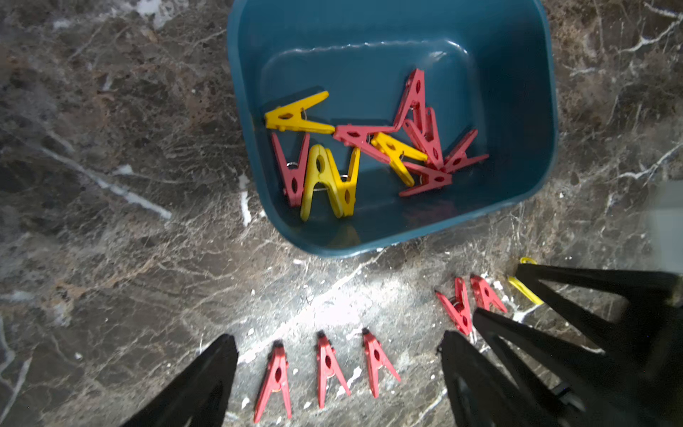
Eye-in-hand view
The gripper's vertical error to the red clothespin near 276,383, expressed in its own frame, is 121 millimeters down.
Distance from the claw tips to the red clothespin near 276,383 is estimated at 141 millimeters.
